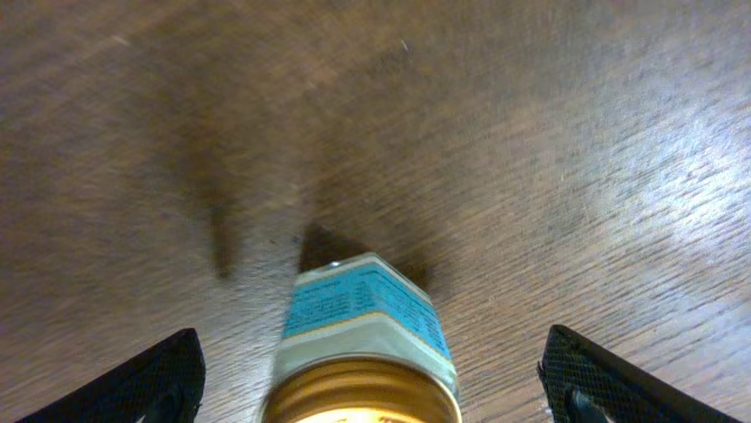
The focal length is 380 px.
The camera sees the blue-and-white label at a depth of 0.094m.
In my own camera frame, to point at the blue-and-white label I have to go up.
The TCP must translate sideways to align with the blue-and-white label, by 0.003m to the left.
